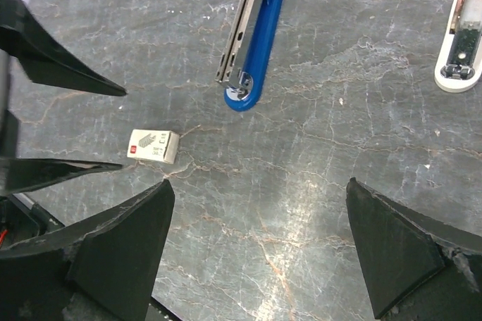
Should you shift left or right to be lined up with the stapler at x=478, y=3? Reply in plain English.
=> For the stapler at x=478, y=3, it's right.
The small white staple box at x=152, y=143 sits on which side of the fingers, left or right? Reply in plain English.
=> That's left.
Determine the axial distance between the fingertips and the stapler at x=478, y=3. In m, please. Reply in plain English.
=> The stapler at x=478, y=3: 0.115 meters.
